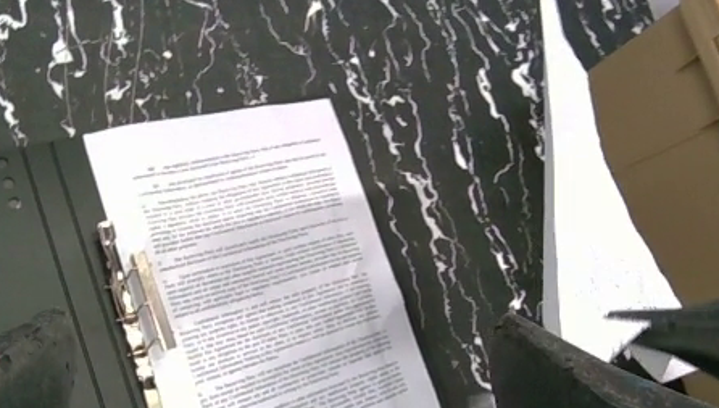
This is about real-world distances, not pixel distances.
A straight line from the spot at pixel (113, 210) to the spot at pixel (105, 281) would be 5.1 cm long.
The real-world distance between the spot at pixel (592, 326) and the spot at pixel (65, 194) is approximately 35.0 cm.
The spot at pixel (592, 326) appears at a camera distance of 27.4 cm.
